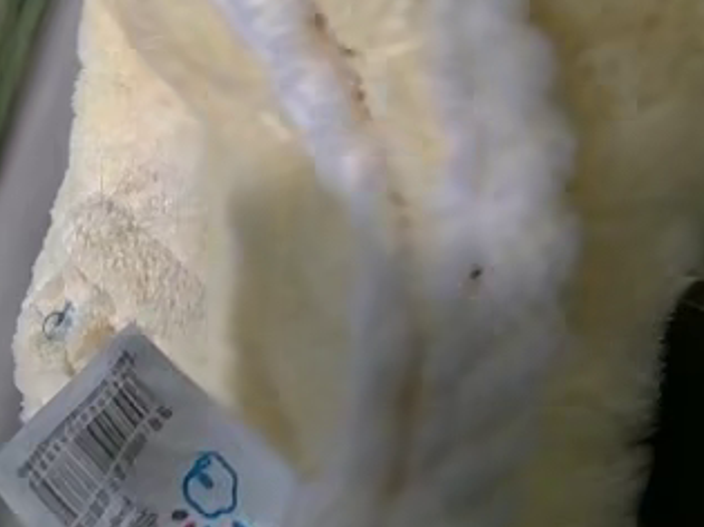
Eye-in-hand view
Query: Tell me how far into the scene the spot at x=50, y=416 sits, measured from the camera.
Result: 80 mm or so.
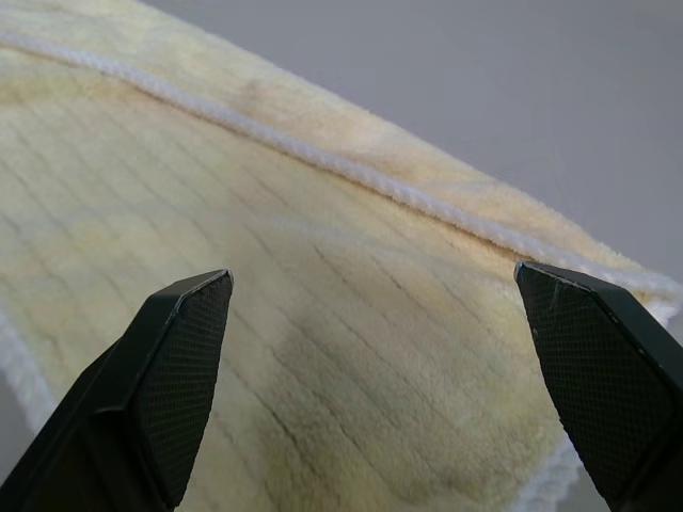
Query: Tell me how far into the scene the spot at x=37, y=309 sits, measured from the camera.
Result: 144 mm or so.
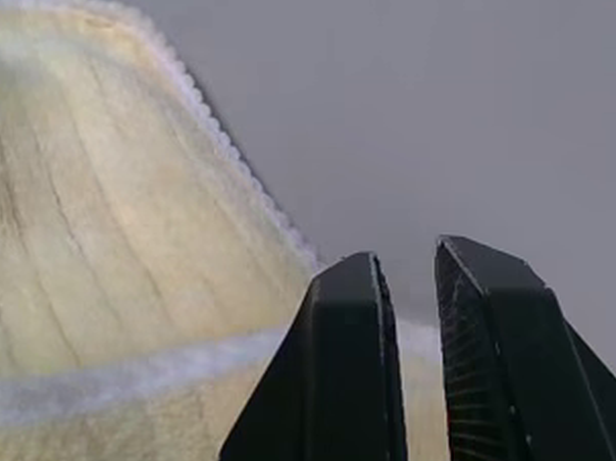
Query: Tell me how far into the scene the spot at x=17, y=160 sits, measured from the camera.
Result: 229 mm or so.
